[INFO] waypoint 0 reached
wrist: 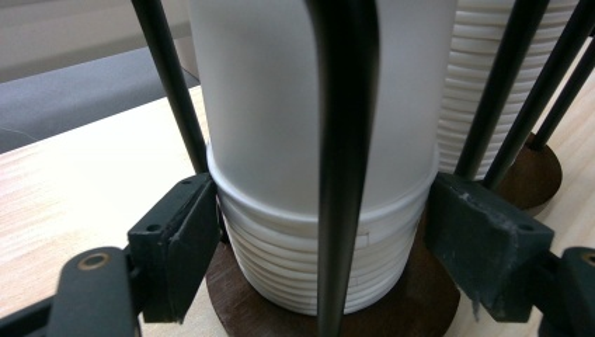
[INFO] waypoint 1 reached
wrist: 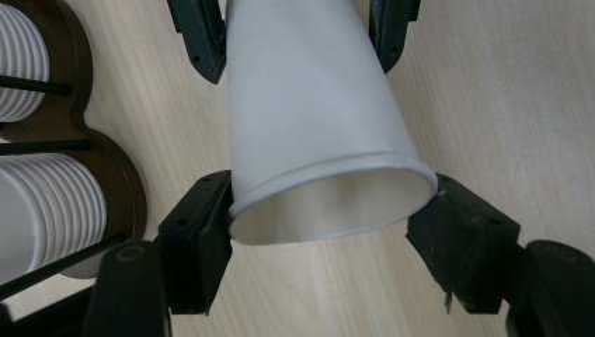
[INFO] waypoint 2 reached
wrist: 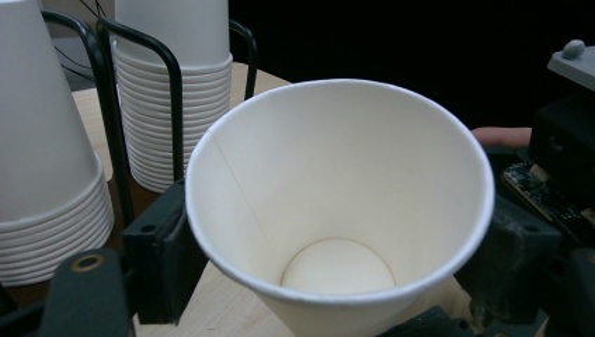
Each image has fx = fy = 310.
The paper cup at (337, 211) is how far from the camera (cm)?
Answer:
12.5
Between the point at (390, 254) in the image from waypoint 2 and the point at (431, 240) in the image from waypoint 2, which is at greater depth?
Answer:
point at (390, 254) in the image from waypoint 2
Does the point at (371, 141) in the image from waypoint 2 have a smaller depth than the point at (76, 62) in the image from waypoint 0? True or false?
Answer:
true
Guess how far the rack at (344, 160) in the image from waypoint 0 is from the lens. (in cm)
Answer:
3.5
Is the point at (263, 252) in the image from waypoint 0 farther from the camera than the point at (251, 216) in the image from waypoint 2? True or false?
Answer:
false
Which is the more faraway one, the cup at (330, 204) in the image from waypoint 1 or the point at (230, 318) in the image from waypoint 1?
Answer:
point at (230, 318) in the image from waypoint 1
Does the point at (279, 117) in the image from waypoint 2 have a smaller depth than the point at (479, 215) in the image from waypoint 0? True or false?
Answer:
false
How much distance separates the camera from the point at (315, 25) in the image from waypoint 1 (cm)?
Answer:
7.7
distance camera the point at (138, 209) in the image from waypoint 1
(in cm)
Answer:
19.8
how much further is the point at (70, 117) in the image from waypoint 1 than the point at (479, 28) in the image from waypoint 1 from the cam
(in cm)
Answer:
4.6
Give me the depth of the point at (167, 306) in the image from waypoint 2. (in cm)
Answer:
6.9
